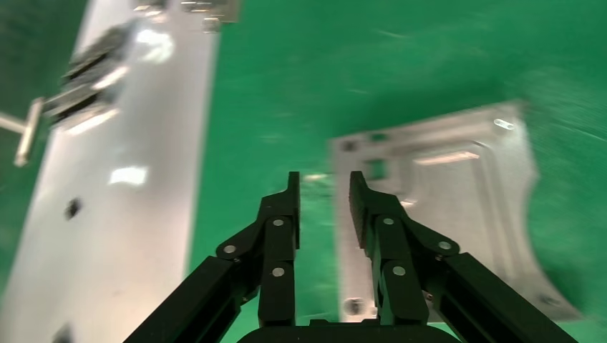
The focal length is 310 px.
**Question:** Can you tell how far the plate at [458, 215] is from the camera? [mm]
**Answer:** 184

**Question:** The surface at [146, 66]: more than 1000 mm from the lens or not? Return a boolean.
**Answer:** false

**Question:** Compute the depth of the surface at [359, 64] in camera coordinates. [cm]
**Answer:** 24.0

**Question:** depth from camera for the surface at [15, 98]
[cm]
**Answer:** 187.9

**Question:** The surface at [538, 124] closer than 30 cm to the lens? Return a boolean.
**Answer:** true

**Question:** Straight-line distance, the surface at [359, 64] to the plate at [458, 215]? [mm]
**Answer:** 132

